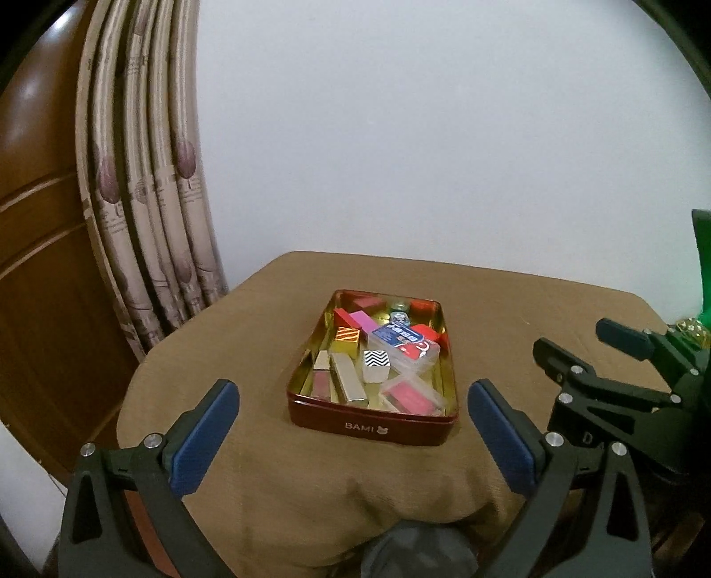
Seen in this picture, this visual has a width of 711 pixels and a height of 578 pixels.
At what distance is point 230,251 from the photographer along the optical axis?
35.13 inches

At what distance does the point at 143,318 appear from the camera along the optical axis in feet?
2.13

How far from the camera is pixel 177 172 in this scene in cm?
67.9

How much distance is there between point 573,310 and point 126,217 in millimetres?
1181

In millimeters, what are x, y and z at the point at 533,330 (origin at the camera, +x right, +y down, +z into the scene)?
(337, 54, 430)

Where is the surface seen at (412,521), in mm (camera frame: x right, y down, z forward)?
(55, 205, 189)

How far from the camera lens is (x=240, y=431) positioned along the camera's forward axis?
10.28 inches

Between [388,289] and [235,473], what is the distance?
462 mm

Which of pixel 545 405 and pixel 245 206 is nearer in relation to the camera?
pixel 545 405

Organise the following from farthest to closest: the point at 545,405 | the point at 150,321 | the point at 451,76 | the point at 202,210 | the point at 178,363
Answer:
the point at 202,210
the point at 150,321
the point at 451,76
the point at 178,363
the point at 545,405

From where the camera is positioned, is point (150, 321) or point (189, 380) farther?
point (150, 321)

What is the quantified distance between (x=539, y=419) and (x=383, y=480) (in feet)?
0.69

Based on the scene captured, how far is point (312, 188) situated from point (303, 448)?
2.155 feet

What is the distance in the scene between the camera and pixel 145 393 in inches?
11.65

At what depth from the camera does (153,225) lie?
0.65 meters

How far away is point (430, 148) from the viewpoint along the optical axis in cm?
57.8

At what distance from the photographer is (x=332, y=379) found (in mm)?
324

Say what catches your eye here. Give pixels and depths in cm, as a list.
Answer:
- cloth-covered desk [511, 320]: 46.2 cm
- red BAMI tin [372, 427]: 24.8 cm
